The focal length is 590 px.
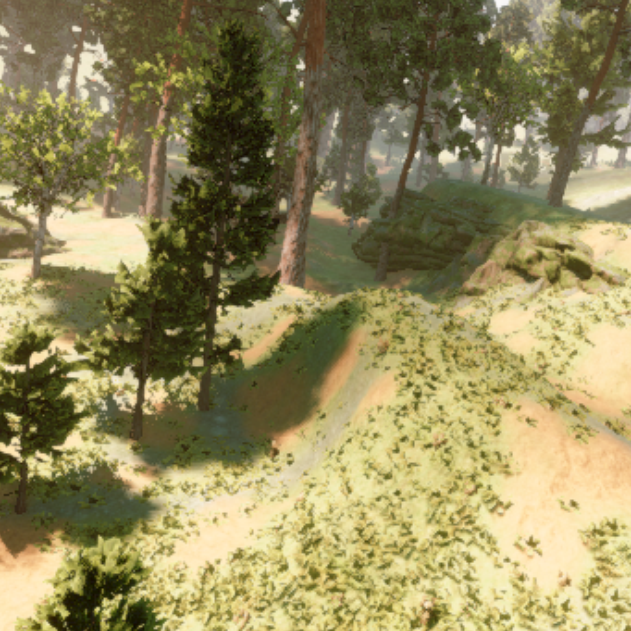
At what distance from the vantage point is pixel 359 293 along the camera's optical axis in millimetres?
28625

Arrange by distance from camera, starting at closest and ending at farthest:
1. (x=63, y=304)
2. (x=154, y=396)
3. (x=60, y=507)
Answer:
(x=60, y=507)
(x=154, y=396)
(x=63, y=304)

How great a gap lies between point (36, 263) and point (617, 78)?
47.2m

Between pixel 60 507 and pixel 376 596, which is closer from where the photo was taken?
pixel 376 596

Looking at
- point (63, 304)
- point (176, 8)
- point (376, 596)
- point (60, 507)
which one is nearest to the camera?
point (376, 596)

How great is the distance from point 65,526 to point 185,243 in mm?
9839

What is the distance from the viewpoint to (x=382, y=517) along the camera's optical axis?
1920cm

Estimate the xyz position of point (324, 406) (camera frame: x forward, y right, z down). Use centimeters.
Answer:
(2553, 56, 362)

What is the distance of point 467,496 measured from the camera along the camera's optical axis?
18.3 metres

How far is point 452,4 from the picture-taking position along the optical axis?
3585 centimetres

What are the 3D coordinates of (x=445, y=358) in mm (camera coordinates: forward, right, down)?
(22442, 5018, 1533)

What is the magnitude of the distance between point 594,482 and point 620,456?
1774 millimetres

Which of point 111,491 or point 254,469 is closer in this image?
point 111,491

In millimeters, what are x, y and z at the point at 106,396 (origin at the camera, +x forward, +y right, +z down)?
(27662, -8749, 3262)

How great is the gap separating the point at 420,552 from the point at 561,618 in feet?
13.4

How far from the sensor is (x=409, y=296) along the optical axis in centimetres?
2750

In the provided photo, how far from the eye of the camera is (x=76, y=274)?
3657 centimetres

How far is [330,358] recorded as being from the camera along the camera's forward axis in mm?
26683

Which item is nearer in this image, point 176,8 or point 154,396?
point 154,396

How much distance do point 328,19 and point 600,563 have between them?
138 feet

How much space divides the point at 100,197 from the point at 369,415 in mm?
52080

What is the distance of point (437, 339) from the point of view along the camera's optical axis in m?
23.6

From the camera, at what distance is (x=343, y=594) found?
668 inches
